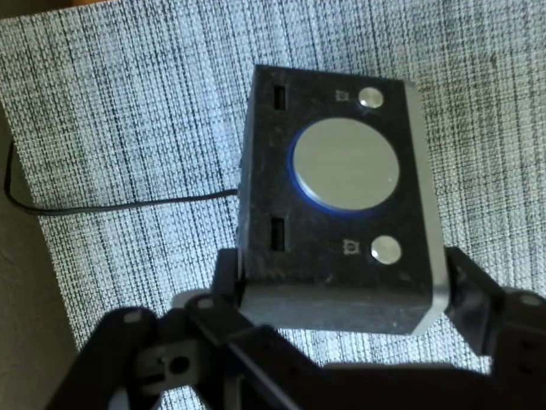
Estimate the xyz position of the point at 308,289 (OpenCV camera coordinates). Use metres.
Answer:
(0.011, 0.027, 0.140)

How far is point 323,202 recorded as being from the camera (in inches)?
6.02

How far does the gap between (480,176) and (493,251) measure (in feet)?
0.153

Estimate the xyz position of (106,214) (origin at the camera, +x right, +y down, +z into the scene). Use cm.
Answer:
(-8.8, 0.5, 22.9)

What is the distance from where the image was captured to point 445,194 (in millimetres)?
258

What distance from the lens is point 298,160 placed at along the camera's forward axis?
15.9cm

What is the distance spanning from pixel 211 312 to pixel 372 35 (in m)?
0.187

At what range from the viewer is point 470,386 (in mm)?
91

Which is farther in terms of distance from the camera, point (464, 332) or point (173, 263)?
point (173, 263)

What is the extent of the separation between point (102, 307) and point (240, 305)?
125mm

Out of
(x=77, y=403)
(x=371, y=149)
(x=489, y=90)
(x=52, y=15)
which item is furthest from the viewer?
(x=489, y=90)

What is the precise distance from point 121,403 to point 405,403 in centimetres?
5.6

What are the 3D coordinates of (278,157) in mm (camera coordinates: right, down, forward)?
(2, -17, 161)

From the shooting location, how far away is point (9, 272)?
1.002 feet

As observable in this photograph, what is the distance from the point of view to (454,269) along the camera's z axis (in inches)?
5.97

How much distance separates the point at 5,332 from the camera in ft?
0.974

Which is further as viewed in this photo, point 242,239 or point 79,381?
point 242,239

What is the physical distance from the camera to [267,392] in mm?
82

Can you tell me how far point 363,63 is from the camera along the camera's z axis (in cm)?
24.1

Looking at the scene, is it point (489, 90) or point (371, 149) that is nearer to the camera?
point (371, 149)

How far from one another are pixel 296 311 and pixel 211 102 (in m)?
0.130

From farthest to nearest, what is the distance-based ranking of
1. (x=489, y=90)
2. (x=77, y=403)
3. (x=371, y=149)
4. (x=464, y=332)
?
1. (x=489, y=90)
2. (x=371, y=149)
3. (x=464, y=332)
4. (x=77, y=403)
